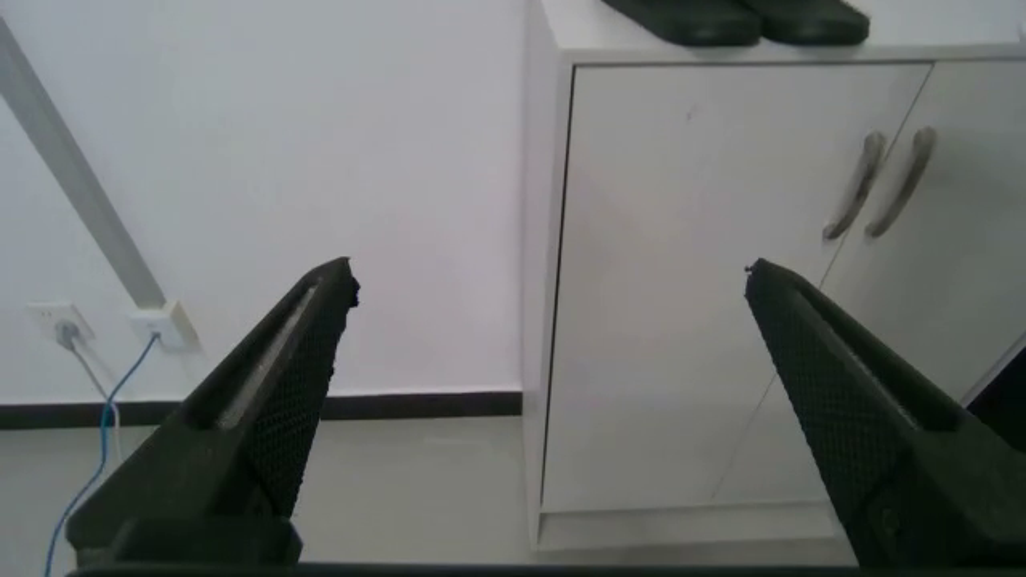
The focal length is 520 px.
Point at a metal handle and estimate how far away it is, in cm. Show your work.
Location: (924, 141)
Opposite edges: (875, 237), (933, 128)
Apparent size = √((933 - 875)² + (237 - 128)²) = 123 px
Physical size ≈ 9.9 cm
Depth = focal length × physical size / apparent size = 520 × 9.9 / 123 = 41.9 cm
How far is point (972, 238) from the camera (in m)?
0.505
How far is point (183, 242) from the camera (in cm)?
78.0
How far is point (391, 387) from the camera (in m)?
1.024
